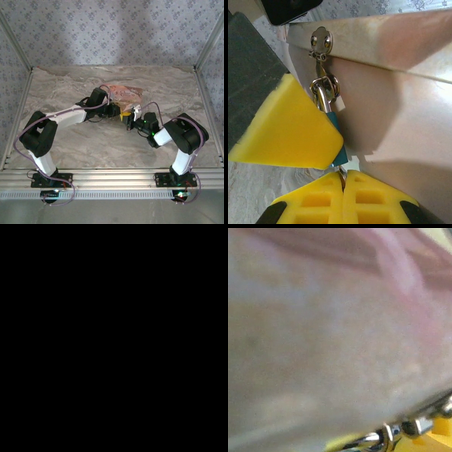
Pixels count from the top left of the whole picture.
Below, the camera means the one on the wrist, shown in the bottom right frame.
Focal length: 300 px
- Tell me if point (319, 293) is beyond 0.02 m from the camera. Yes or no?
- Yes
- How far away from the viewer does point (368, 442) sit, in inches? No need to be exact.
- Its depth is about 3 in.
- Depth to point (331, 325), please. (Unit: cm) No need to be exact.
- It's roughly 5 cm from the lens.
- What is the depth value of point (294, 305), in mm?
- Close to 42 mm.
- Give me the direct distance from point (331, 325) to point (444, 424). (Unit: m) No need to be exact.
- Best guess: 0.09 m.
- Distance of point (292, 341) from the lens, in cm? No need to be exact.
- Looks like 4 cm.
